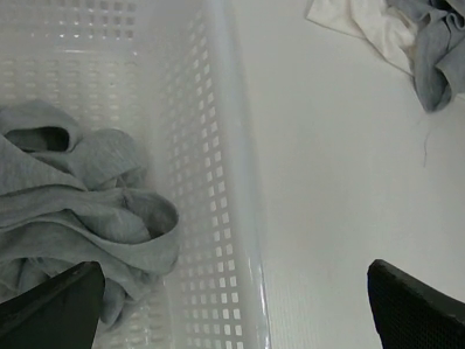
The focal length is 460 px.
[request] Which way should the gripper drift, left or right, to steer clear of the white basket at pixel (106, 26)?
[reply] right
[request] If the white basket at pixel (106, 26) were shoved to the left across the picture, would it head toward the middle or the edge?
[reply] the edge
